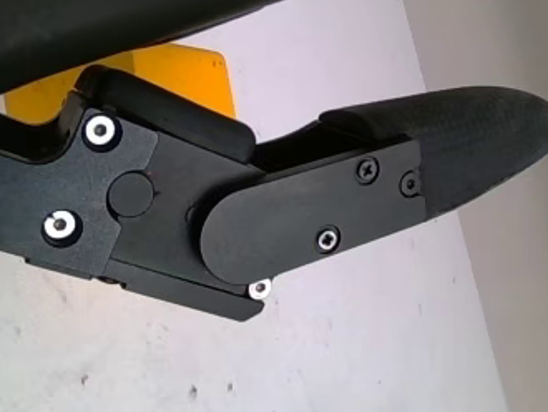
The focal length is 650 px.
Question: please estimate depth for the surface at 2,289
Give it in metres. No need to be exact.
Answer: That's 0.17 m.

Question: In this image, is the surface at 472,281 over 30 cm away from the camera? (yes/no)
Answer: Yes

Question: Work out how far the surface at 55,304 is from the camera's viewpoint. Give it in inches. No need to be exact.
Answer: Maybe 7 in.

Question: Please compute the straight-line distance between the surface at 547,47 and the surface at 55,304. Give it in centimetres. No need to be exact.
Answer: Straight line: 65 cm.

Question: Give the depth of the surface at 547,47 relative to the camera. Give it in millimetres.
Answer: Estimated at 694 mm.

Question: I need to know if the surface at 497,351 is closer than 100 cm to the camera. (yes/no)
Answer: Yes

